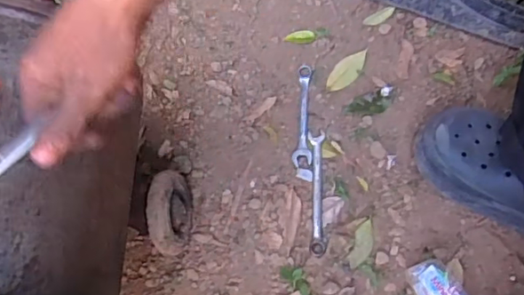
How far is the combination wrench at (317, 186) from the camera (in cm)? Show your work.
Edge pixels: (317, 136), (318, 256)
Real size parallel to the image plane ≈ 15.0 cm
Size in pixels = √((318 − 317)² + (256 − 136)²) = 120 px
Focal length ≈ 540 px
Distance = focal length × real size ÷ size in pixels = 540 × 15.0 ÷ 120 = 67.5 cm
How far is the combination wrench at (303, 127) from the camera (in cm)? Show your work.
Edge pixels: (302, 65), (301, 168)
Real size parallel to the image plane ≈ 13.7 cm
Size in pixels = √((302 − 301)² + (168 − 65)²) = 103 px
Distance = focal length × real size ÷ size in pixels = 540 × 13.7 ÷ 103 = 71.8 cm
